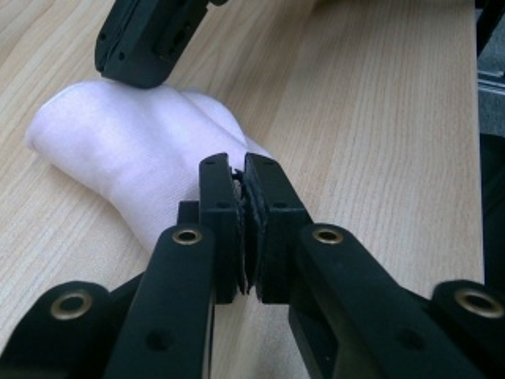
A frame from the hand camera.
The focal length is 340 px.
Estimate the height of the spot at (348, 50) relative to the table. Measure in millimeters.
0
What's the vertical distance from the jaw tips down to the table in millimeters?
16
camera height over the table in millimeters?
114
